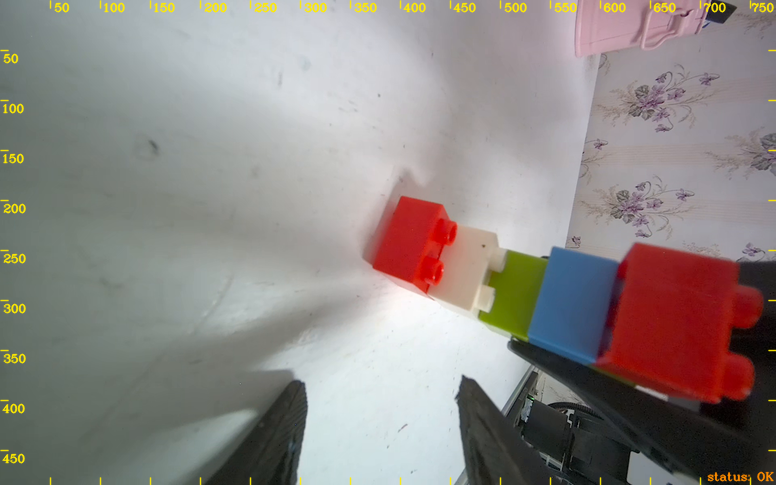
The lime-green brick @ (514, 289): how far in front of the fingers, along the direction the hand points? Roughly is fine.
roughly 2 cm
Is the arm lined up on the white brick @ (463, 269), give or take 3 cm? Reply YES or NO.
NO
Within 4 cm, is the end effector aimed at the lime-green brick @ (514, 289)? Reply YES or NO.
NO
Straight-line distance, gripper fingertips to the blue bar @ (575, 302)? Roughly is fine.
roughly 7 cm
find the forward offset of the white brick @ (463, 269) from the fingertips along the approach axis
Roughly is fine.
roughly 3 cm
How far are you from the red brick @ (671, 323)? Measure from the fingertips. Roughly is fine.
roughly 9 cm
